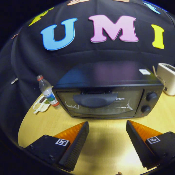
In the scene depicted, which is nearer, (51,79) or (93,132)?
(93,132)

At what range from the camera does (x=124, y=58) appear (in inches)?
21.01

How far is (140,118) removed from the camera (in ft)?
0.74

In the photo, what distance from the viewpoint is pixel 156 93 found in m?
0.14

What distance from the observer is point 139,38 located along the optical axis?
38.9 centimetres

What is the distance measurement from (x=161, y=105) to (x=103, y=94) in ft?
1.05

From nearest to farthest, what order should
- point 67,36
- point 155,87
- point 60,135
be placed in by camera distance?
1. point 60,135
2. point 155,87
3. point 67,36

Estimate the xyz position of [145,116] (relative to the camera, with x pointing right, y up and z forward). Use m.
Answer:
(0.215, -0.130, 0.220)

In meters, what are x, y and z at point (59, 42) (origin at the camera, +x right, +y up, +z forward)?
(-0.260, 0.410, 0.508)

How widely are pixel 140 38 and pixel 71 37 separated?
0.55 metres

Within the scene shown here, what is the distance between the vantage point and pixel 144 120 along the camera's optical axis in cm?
21.2

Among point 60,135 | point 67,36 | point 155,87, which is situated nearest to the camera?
point 60,135

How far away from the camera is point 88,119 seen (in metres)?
0.29

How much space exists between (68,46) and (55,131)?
63.0cm

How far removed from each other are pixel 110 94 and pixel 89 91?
5.1 centimetres

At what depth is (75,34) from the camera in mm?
460

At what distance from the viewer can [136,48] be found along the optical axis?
17.79 inches

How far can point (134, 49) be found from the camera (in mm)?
466

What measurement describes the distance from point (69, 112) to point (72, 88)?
0.430 ft

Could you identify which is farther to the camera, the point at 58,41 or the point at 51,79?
the point at 51,79

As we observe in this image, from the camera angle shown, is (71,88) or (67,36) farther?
(67,36)

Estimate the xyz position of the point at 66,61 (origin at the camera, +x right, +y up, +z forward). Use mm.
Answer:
(-192, 246, 616)

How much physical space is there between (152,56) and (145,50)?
9.7 cm
